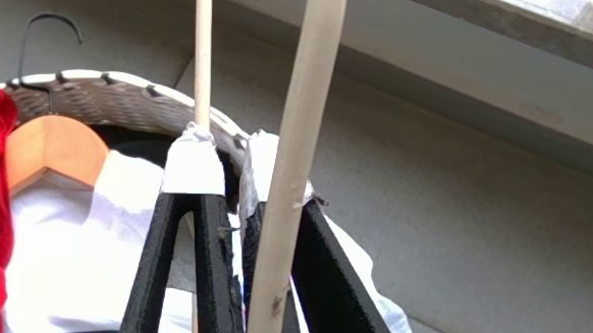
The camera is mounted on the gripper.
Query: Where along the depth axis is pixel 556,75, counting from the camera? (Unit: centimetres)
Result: Approximately 63.6 cm.
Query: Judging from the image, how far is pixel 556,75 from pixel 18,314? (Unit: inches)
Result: I'd say 19.5 in.
